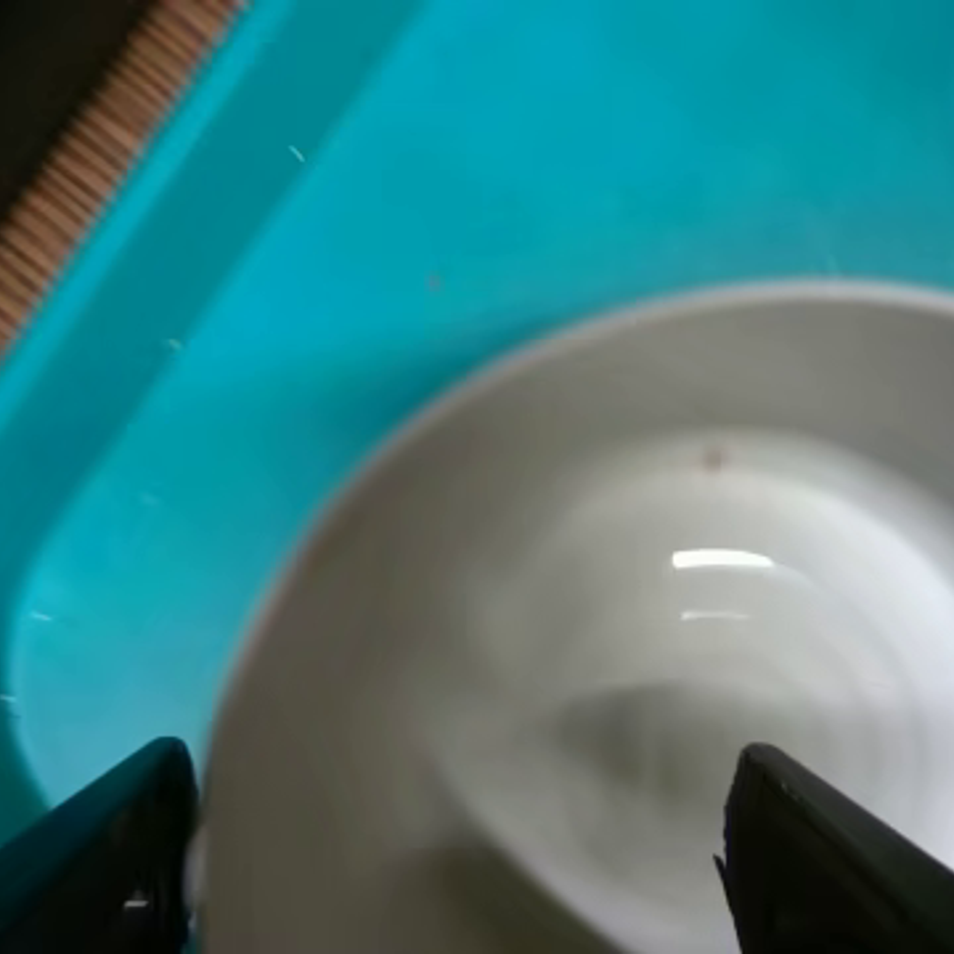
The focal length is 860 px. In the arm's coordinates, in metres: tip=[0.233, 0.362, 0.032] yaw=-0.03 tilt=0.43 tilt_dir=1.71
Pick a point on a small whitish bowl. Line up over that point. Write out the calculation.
Small whitish bowl: at (828, 518)
Going straight down, the gripper lands at: (473, 713)
Offset right in the image ≈ 0.049 m
Offset up in the image ≈ 0.028 m
Image right, in the arm's axes = (cos(yaw), sin(yaw)) = (cos(-0.03), sin(-0.03)) = (1.000, -0.030)
Image up, in the arm's axes = (-sin(yaw), cos(yaw)) = (0.030, 1.000)
Move = offset right × image right + offset up × image up = 0.049 × (1.000, -0.030) + 0.028 × (0.030, 1.000) = (0.050, 0.027) m
New position = tip + move = (0.233, 0.362) + (0.050, 0.027) = (0.283, 0.389) m
Distance to move = √(0.050² + 0.027²) = 0.057 m
Lined up to begin with (within 0.02 m)? 0.057 ≥ 0.02, so no
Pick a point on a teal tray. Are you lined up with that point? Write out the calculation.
Teal tray: at (446, 170)
Going straight down, the gripper lands at: (473, 713)
Offset right in the image ≈ -0.006 m
Offset up in the image ≈ 0.082 m
Image right, in the arm's axes = (cos(yaw), sin(yaw)) = (cos(-0.03), sin(-0.03)) = (1.000, -0.030)
Image up, in the arm's axes = (-sin(yaw), cos(yaw)) = (0.030, 1.000)
Move = offset right × image right + offset up × image up = -0.006 × (1.000, -0.030) + 0.082 × (0.030, 1.000) = (-0.004, 0.082) m
New position = tip + move = (0.233, 0.362) + (-0.004, 0.082) = (0.229, 0.444) m
Distance to move = √((-0.004)² + 0.082²) = 0.082 m
Lined up (within 0.02 m)? 0.082 ≥ 0.02, so no
